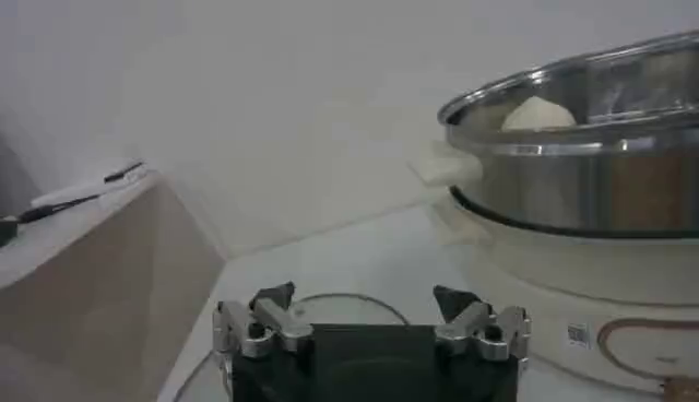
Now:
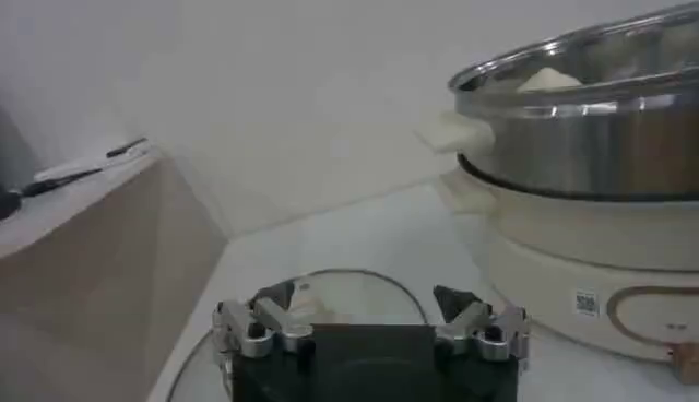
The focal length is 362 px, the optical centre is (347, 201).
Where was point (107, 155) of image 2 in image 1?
[104, 180]
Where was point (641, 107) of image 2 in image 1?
[624, 149]
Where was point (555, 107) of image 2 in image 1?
[541, 146]
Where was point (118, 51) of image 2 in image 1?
[116, 78]
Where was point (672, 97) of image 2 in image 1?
[652, 140]
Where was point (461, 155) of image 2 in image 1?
[453, 187]
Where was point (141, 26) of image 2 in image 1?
[139, 54]
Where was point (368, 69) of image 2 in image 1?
[362, 93]
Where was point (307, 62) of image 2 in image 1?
[302, 87]
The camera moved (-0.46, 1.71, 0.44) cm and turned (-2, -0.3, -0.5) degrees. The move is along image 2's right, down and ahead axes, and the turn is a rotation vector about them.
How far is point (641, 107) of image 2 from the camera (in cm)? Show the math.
Match in image 1: (624, 149)
Lens distortion: small
Corrected for the turn = (624, 149) rotated by (2, 0.3, 0.5) degrees = (629, 138)
Shift in y = 138 − 107 = 31 px
Pixels from centre = 138 − 201 = -63 px
Depth = (focal length × move down − pixels from centre × move ahead) / shift = (362 × 1.71 − (-63) × 0.44) / 31 = (619.02 − (-27.72)) / 31 = 646.74 / 31 = 20.9 cm
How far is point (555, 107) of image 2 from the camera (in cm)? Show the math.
Match in image 1: (541, 146)
Lens distortion: small
Corrected for the turn = (541, 146) rotated by (2, 0.3, 0.5) degrees = (545, 135)
Shift in y = 135 − 107 = 28 px
Pixels from centre = 135 − 201 = -66 px
Depth = (focal length × move down − pixels from centre × move ahead) / shift = (362 × 1.71 − (-66) × 0.44) / 28 = (619.02 − (-29.04)) / 28 = 648.06 / 28 = 23.1 cm
